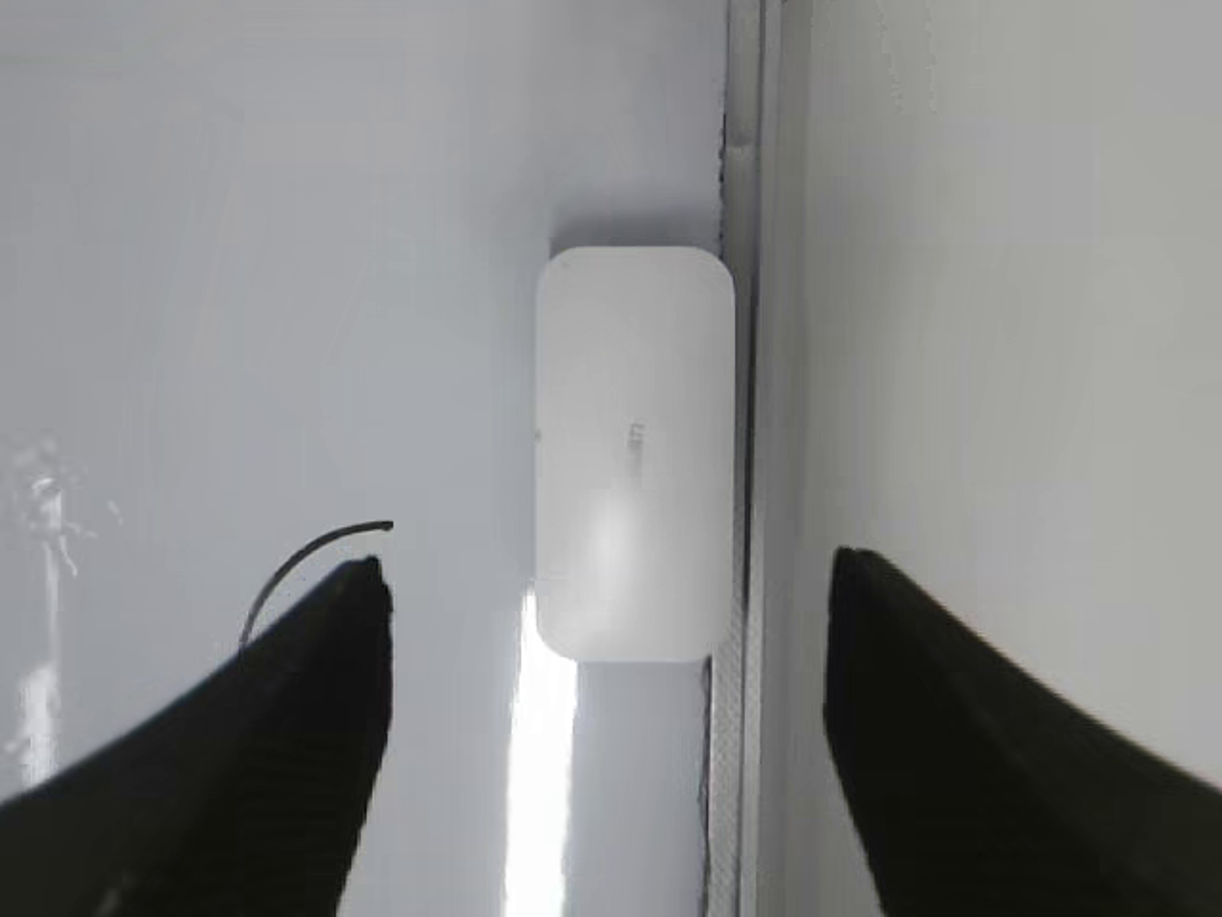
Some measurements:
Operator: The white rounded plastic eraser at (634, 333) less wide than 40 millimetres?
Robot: no
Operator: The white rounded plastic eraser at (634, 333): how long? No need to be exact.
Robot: 129 millimetres
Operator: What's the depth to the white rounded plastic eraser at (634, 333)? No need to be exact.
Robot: 291 millimetres
